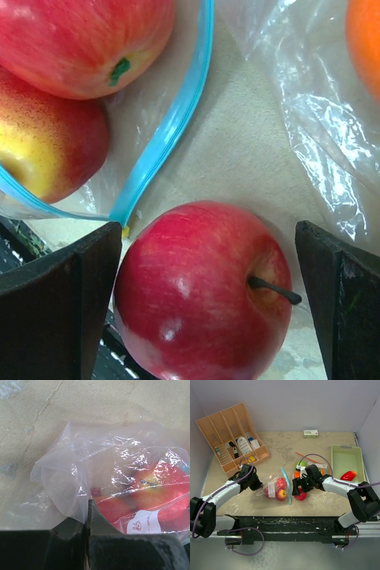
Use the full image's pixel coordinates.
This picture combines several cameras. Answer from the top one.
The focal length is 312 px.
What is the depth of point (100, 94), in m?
0.135
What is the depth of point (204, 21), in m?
0.144
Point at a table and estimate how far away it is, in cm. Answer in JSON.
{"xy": [244, 151], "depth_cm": 15.6}
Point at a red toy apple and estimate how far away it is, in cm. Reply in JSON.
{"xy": [201, 317], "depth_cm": 10.3}
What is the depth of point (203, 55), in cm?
14.8
